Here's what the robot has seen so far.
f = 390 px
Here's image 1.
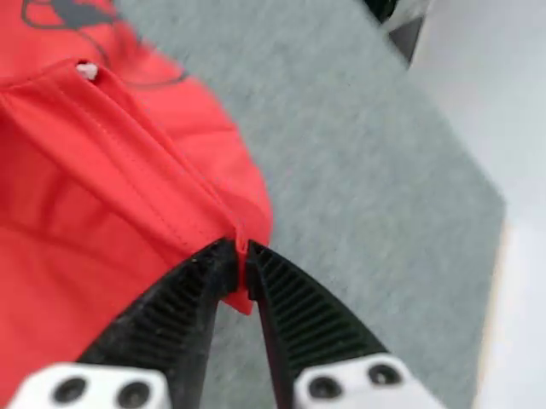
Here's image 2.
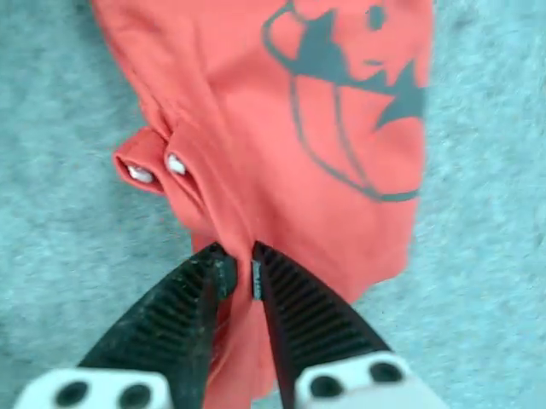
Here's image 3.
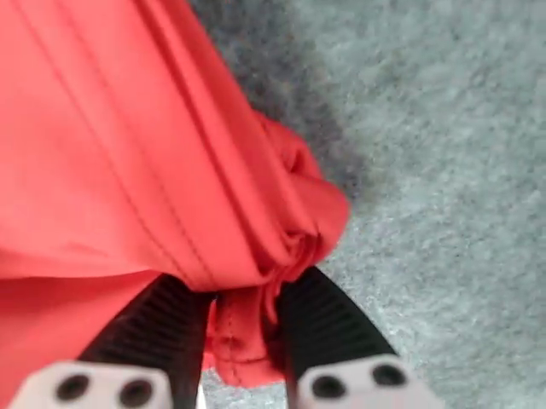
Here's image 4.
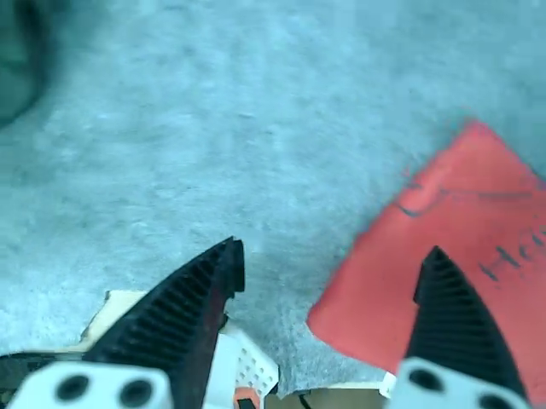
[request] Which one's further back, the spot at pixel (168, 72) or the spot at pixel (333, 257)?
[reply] The spot at pixel (333, 257).
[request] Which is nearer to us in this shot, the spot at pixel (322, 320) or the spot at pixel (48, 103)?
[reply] The spot at pixel (48, 103).
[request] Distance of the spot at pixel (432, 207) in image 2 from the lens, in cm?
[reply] 22.8 centimetres.
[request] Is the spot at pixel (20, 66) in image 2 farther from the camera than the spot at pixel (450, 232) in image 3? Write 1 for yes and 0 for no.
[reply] 1
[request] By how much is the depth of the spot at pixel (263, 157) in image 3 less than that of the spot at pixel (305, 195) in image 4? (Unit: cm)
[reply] 11.8 centimetres.
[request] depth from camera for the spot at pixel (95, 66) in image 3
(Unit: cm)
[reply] 8.1 centimetres.
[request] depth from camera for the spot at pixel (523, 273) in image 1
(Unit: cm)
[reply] 49.9 centimetres.
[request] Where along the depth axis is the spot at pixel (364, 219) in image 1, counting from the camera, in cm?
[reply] 37.3 centimetres.
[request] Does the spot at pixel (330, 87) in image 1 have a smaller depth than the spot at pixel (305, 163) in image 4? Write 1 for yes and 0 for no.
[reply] 0
